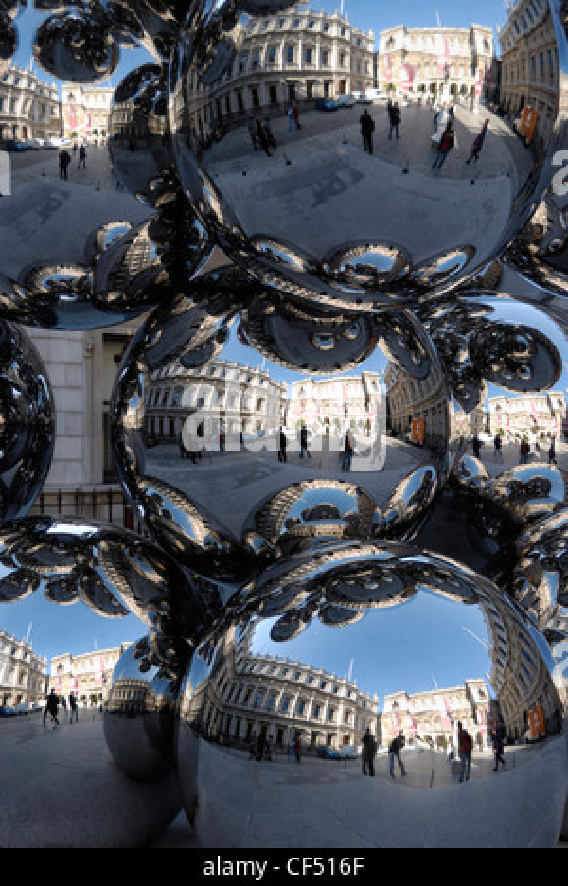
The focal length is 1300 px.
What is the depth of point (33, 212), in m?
3.668
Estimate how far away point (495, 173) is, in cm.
311.3
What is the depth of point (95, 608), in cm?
352.6
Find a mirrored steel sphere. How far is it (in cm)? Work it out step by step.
Location: (279, 425)
Opposite edges: (112, 421), (453, 428)
Size in pixels = √((453 − 112)² + (428 − 421)²) = 341 px
Physical size ≈ 98.0 cm
Depth = focal length × physical size / size in pixels = 1300 × 98.0 / 341 = 373.6 cm
